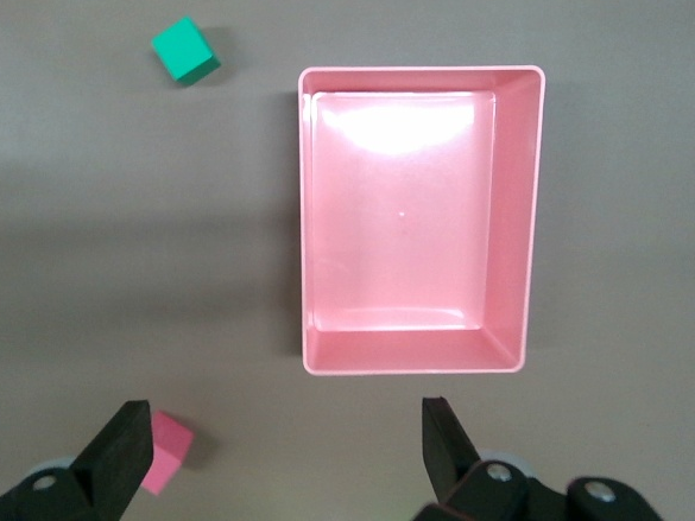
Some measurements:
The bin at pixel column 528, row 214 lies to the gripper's right.
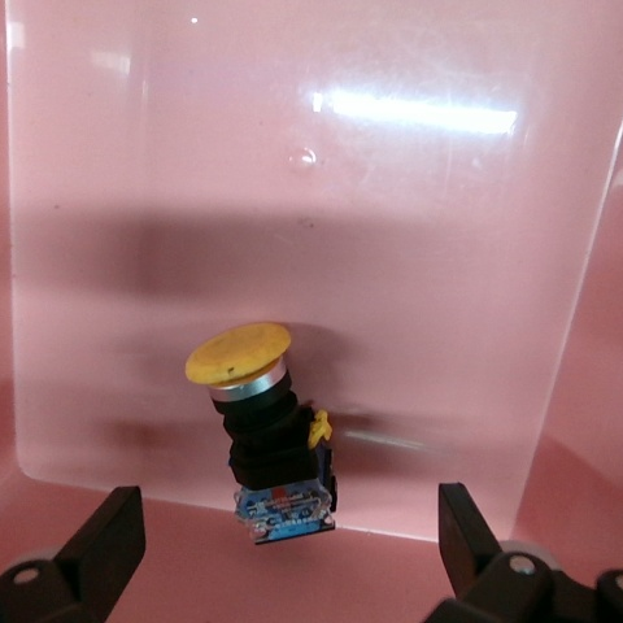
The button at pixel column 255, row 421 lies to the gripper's left.
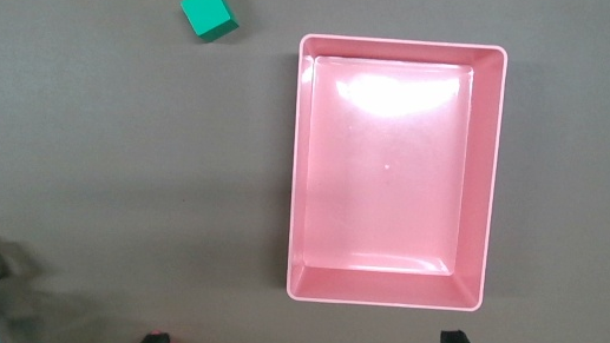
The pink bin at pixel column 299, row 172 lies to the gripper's left.
